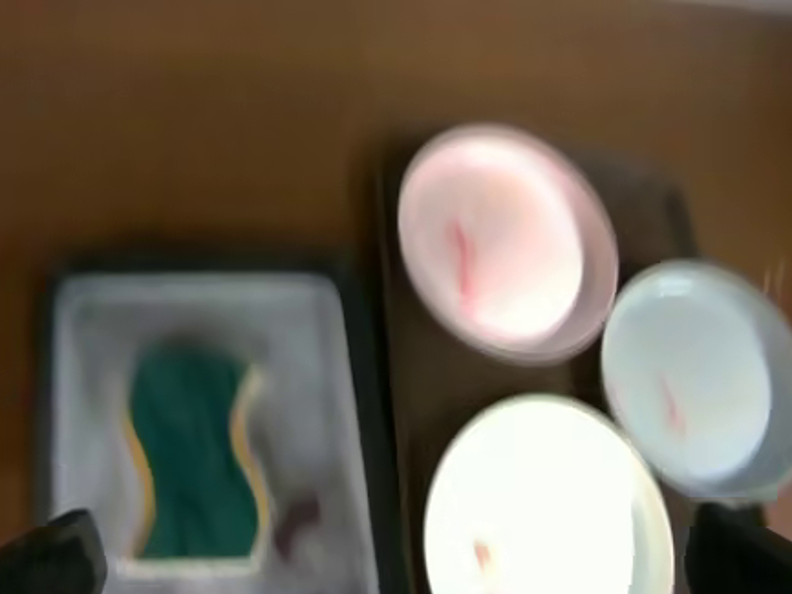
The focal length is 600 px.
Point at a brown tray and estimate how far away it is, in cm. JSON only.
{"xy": [447, 381], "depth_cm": 42.7}
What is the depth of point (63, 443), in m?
0.33
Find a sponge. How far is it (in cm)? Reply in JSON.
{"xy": [203, 487], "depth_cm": 34.8}
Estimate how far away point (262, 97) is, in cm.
46.0
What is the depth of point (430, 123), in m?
0.51
